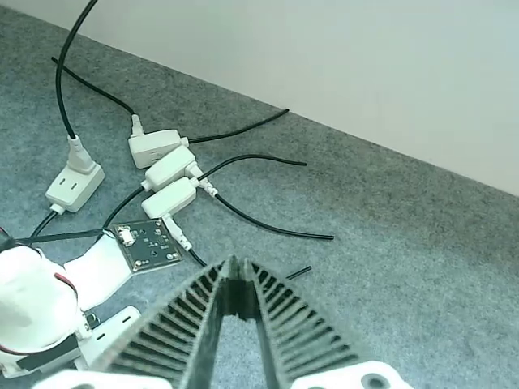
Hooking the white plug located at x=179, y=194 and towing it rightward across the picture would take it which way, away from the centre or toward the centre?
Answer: toward the centre
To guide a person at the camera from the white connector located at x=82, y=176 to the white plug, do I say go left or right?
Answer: right
